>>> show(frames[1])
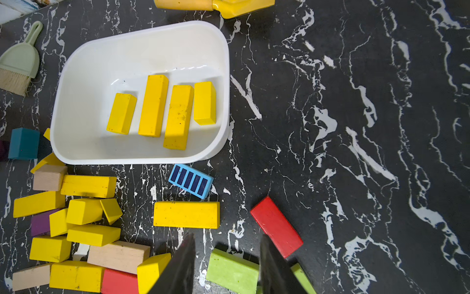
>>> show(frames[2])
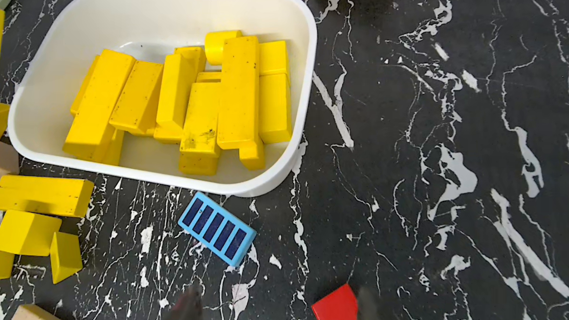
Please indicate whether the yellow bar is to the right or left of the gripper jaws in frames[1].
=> left
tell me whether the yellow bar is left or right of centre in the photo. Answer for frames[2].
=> left
